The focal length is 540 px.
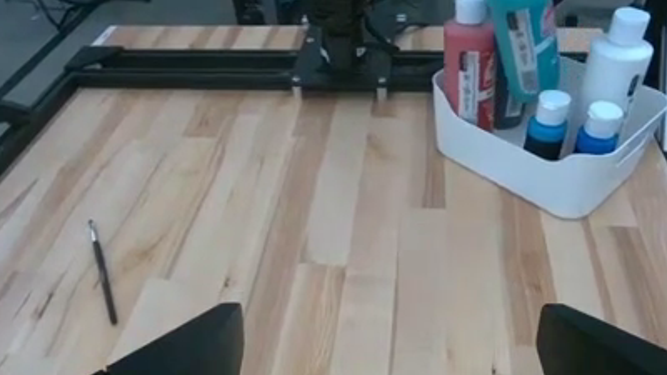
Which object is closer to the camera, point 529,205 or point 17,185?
point 529,205

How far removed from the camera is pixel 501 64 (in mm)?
510

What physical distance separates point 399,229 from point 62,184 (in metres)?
0.370

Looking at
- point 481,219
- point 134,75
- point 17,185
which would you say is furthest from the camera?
point 134,75

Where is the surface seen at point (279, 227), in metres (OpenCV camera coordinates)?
(-0.052, 0.040, 0.524)

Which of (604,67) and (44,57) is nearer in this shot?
(604,67)

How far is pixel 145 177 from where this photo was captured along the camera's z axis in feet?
1.966

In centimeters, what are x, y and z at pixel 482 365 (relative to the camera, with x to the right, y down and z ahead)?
(11.2, 13.4, 39.1)

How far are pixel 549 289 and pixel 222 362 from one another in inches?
16.15

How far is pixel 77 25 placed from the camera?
3.057m

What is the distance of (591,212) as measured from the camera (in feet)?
1.664

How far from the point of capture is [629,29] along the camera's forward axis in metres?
0.442

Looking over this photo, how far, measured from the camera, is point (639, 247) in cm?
46.9

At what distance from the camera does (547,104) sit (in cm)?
47.3

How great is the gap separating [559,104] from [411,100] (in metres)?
0.238

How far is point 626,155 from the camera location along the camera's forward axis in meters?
0.478

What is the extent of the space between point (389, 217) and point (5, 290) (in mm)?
355

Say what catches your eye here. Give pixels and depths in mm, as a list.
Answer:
- white bottle [619,67]: 449 mm
- red bottle [469,72]: 515 mm
